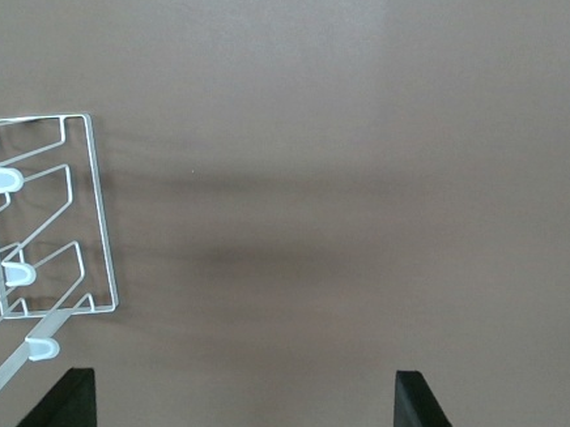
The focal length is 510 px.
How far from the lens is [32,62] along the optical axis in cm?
51.1

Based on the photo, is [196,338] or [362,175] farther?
[196,338]

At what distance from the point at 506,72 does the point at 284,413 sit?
1.532ft

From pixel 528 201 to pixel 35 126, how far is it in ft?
1.770

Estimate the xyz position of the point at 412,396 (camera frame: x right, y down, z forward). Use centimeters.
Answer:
(3.3, 4.8, 13.5)

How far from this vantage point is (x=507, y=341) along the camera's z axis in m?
0.606

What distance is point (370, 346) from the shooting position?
60.6 cm

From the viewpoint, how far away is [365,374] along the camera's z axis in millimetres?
616

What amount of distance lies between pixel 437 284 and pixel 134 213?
1.150ft

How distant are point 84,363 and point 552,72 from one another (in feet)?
2.028

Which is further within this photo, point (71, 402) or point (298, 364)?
point (298, 364)

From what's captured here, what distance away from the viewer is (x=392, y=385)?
0.621m

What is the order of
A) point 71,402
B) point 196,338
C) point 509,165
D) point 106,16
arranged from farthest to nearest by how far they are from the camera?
1. point 196,338
2. point 509,165
3. point 106,16
4. point 71,402

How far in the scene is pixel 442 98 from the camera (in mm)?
525

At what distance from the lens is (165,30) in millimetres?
503

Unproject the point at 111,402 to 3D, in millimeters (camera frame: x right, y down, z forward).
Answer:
(-211, 230, 624)

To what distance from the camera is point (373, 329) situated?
1.968ft

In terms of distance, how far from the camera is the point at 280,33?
505mm

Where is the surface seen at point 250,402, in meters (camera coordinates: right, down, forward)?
(-0.042, 0.229, 0.626)

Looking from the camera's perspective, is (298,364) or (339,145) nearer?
(339,145)

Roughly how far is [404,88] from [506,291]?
10.42 inches

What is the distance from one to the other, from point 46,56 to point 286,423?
1.652 ft

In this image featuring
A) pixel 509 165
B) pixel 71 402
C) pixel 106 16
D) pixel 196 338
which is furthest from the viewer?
pixel 196 338
